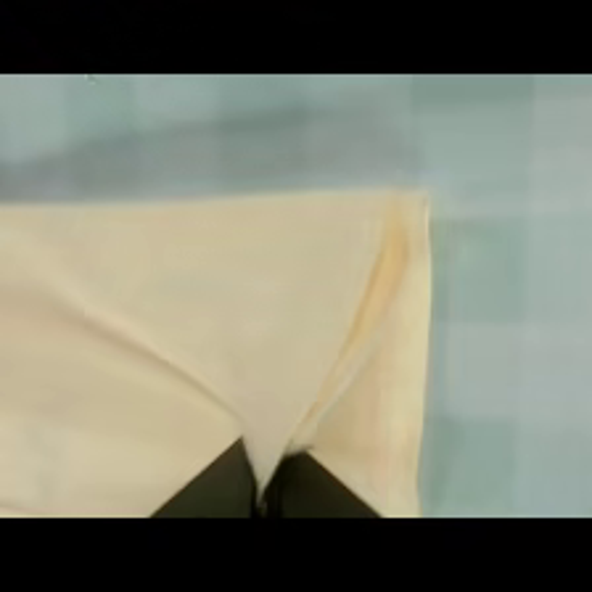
Relative to the camera, pixel [59, 162] sits at a depth of 11.7 in.
Of pixel [247, 471] and pixel [138, 154], the lower depth value goes to pixel [247, 471].
Measured from the camera, pixel [492, 387] is 9.4 in away.
Straight-line distance, pixel [159, 170] to pixel [138, 154]: 0.5 in.
